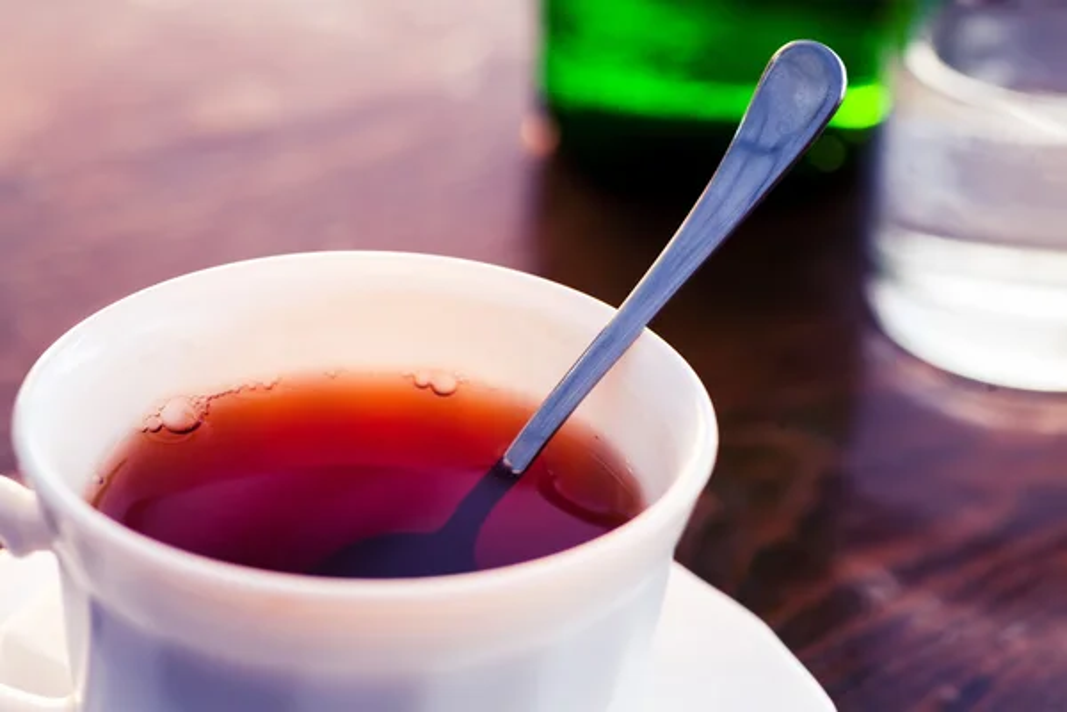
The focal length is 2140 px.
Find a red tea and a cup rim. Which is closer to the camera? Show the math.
Red tea: pixel (352, 470), depth ~ 30.7 cm
Cup rim: pixel (354, 588), depth ~ 23.4 cm
Comparison: 23.4 < 30.7
Closer: cup rim
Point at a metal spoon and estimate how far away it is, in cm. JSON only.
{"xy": [699, 234], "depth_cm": 29.0}
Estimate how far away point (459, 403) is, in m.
0.314
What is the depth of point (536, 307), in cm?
29.9
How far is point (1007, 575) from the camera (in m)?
0.341
